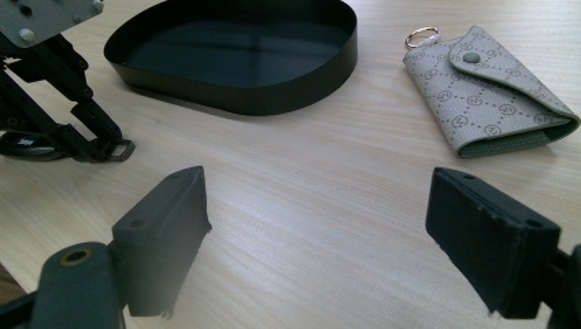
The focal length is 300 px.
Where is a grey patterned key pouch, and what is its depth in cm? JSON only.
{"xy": [499, 113], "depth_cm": 17.6}
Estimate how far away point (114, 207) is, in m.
0.216
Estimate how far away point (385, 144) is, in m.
0.203
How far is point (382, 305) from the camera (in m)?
0.143
